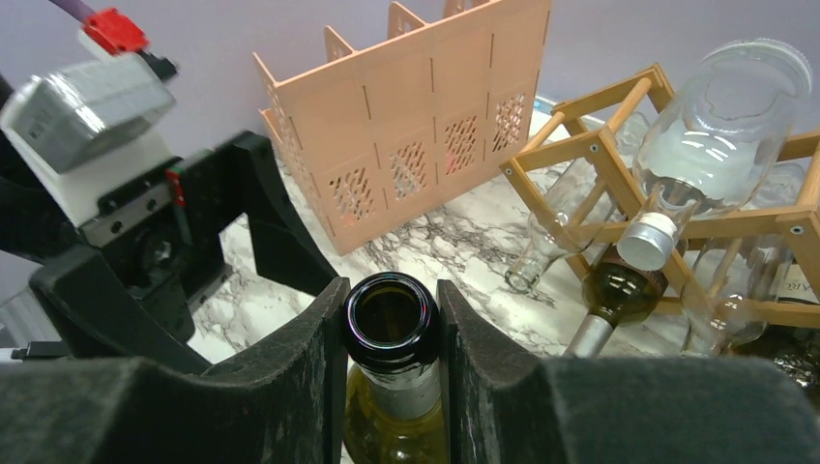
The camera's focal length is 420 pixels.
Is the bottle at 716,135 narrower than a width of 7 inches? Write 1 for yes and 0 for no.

1

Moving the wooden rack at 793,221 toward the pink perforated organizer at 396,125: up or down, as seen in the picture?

Up

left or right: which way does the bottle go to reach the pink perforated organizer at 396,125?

Left

